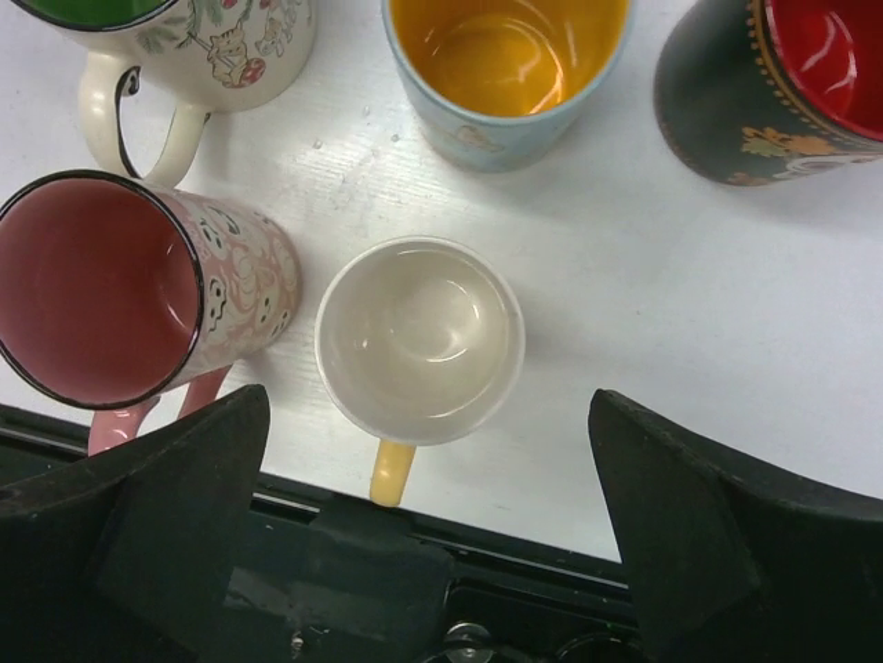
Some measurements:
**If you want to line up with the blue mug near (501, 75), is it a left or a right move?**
right

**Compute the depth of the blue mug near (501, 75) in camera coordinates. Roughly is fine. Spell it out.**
two hundred eighty millimetres

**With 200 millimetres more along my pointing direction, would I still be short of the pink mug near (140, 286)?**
no

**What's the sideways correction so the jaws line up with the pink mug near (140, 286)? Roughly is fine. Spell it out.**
one hundred forty-seven millimetres left

